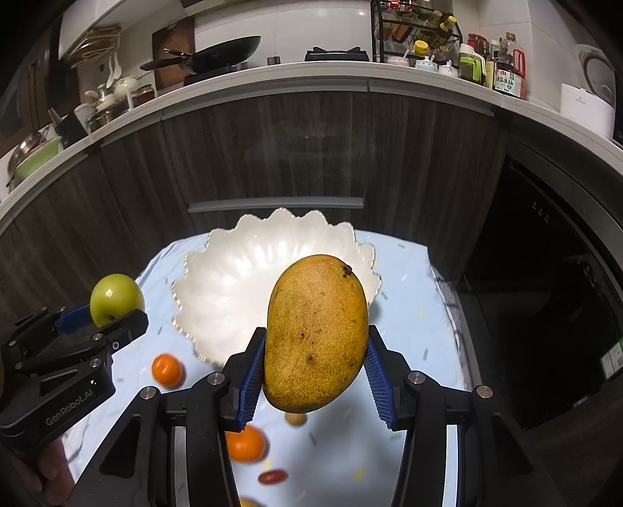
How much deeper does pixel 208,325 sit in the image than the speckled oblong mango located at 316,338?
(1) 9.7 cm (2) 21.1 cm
(2) 21.1 cm
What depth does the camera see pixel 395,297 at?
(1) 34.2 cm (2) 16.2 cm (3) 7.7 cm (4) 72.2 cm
(1) 34.2 cm
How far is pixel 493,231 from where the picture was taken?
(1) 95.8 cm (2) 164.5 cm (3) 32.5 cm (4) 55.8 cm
(4) 55.8 cm
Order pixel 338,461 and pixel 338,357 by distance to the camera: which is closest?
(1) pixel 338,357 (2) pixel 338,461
(1) pixel 338,357
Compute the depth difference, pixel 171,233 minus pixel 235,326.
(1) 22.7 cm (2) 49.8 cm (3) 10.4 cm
(2) 49.8 cm
